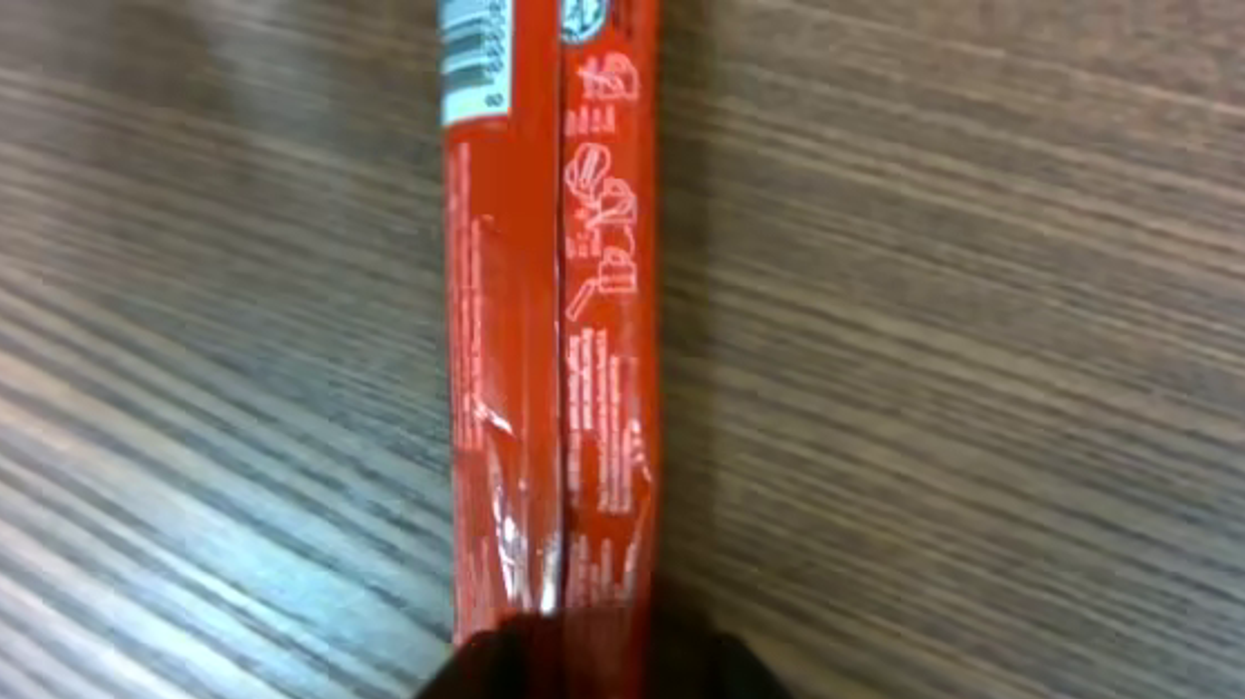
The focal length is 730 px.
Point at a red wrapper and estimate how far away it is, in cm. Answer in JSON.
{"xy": [548, 68], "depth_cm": 9.0}
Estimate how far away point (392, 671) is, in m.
0.112
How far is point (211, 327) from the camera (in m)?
0.118
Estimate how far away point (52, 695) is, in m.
0.129
